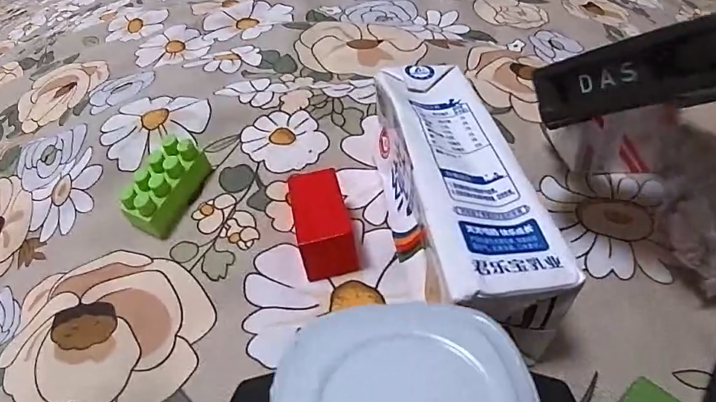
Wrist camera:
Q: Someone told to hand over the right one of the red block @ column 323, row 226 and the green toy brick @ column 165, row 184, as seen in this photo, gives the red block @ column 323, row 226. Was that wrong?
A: no
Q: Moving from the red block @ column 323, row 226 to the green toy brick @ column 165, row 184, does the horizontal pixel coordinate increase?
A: no
